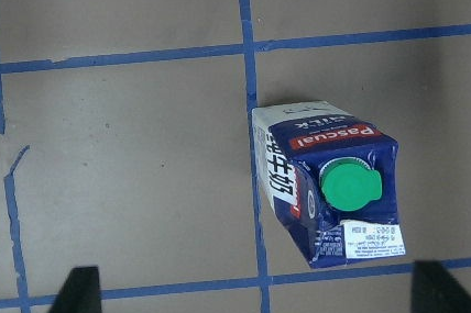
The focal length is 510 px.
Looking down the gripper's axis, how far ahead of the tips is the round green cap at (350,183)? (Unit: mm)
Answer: 151 mm.
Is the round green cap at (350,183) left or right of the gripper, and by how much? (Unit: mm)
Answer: Right by 71 mm.
